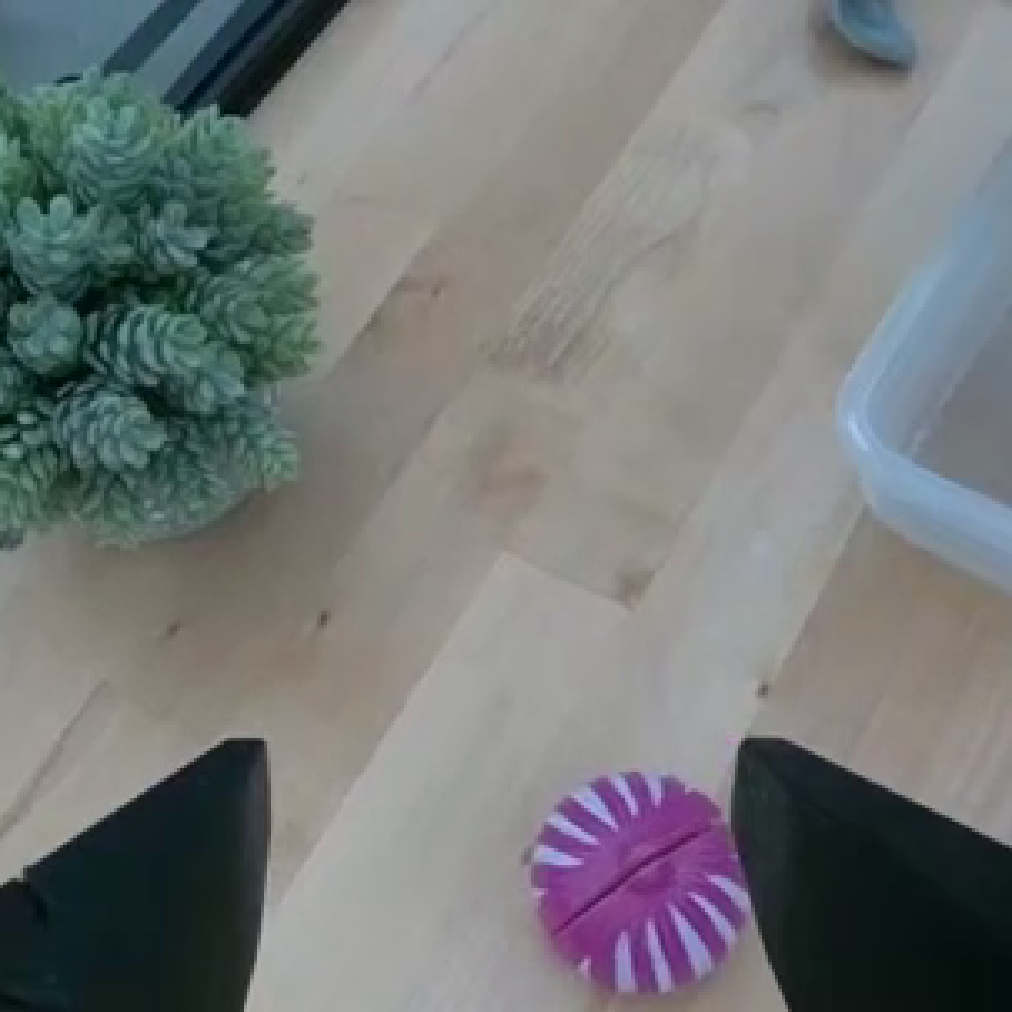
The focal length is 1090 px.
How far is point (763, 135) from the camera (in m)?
0.410
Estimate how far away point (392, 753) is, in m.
0.326
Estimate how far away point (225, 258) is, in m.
0.294
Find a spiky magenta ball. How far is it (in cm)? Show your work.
Pixel: (636, 883)
Edge pixels: (601, 776), (672, 991)
Span in pixels = √((672 − 601)² + (991 − 776)²) = 226 px
Real span ≈ 5.4 cm
Distance from the camera = focal length × real span / span in pixels = 1090 × 5.4 / 226 = 26.0 cm
